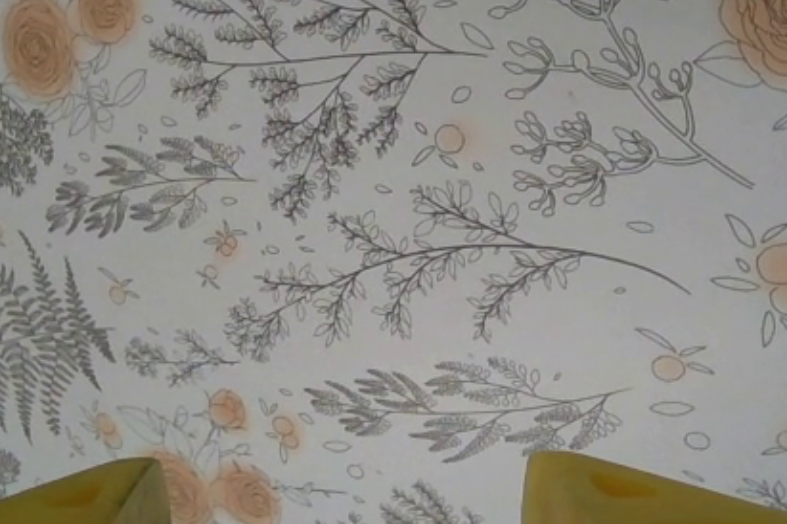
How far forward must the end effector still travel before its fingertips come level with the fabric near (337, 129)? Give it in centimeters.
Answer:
15.7
